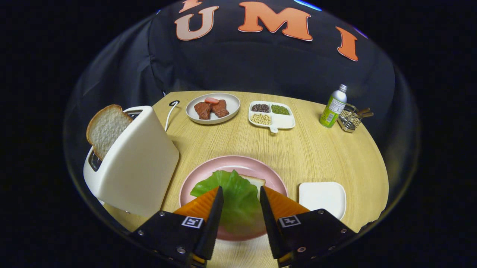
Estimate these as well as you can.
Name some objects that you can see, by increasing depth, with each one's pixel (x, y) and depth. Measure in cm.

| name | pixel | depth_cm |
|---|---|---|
| white divided plate | [330, 196] | 19.6 |
| bread slice | [258, 182] | 22.1 |
| pink plate | [245, 166] | 25.8 |
| green bottle | [337, 101] | 29.9 |
| white divided plate | [278, 121] | 38.2 |
| brown meat piece | [203, 109] | 40.0 |
| brown meat piece | [219, 109] | 42.0 |
| white divided plate | [233, 103] | 46.0 |

